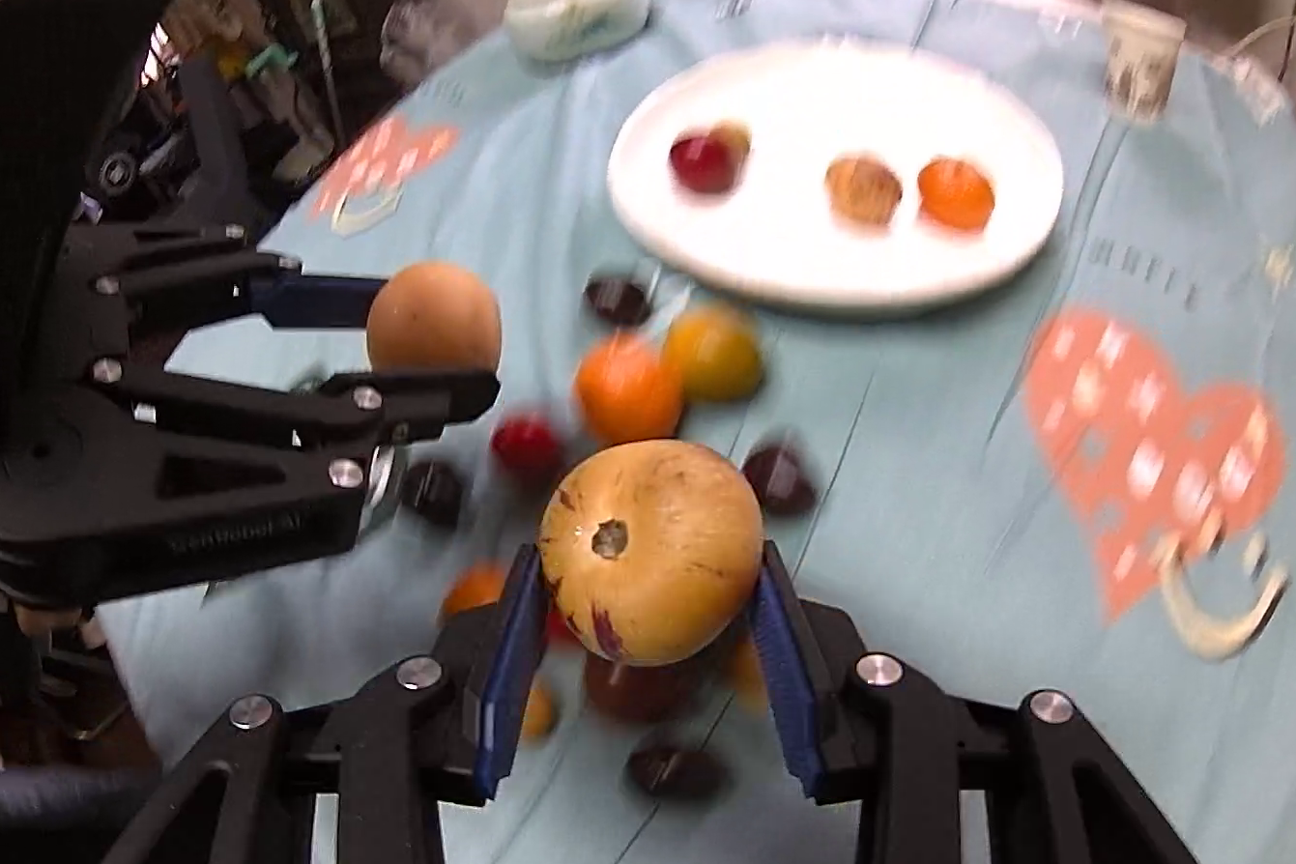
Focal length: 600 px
the depth move for the white oval plate located at (812, 102) to reach the yellow speckled fruit located at (709, 347), relative to the camera, is closer
In image terms, the vertical direction the yellow speckled fruit located at (709, 347) must move to reach the white oval plate located at (812, 102) is up.
